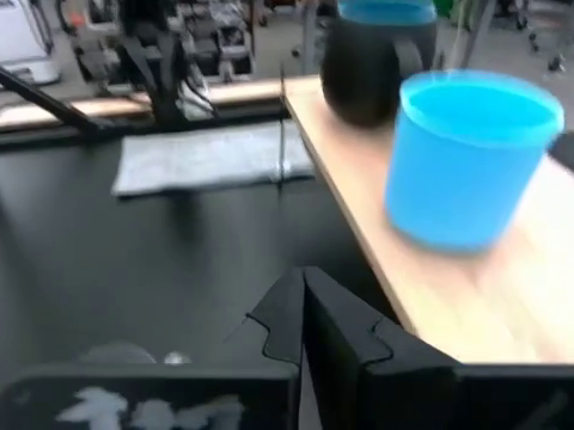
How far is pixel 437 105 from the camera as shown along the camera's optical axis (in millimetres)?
276

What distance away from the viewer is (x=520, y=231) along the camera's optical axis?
11.29 inches

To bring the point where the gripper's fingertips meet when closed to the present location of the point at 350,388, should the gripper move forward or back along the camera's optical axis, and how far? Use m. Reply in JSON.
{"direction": "back", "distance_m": 0.046}

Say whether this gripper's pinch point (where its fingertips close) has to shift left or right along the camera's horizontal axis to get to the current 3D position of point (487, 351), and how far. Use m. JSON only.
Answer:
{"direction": "right", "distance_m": 0.104}

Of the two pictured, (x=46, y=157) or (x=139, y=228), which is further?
(x=46, y=157)

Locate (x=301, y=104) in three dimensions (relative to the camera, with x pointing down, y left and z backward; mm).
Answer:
(-126, -16, -442)

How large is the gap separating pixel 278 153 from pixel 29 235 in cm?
37.6

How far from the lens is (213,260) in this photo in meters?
0.458

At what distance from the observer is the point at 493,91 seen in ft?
0.869

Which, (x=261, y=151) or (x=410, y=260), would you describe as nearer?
(x=410, y=260)

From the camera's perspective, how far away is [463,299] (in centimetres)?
23.9

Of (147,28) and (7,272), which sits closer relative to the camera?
(7,272)

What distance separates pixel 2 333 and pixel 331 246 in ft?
1.219

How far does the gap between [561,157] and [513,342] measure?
8.695ft

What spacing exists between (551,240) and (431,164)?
4.73 inches

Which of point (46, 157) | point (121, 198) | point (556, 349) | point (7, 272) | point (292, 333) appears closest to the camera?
point (292, 333)

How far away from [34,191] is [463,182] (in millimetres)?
586

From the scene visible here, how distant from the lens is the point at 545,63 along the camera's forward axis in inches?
136.00

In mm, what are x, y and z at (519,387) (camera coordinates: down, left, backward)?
(16, -21, -36)

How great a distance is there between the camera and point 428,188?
241 millimetres

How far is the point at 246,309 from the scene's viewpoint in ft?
1.334

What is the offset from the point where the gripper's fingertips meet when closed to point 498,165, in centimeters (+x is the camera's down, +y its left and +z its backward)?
(-4.6, -11.1, -10.8)

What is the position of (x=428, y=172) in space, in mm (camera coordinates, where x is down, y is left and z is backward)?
(-25, -84, -236)

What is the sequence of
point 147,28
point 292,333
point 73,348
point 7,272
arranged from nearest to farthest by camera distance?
1. point 292,333
2. point 73,348
3. point 7,272
4. point 147,28

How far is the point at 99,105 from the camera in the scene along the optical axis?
73.1cm

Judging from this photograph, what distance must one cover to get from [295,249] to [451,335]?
0.885 ft

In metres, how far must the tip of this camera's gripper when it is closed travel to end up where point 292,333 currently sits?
0.043
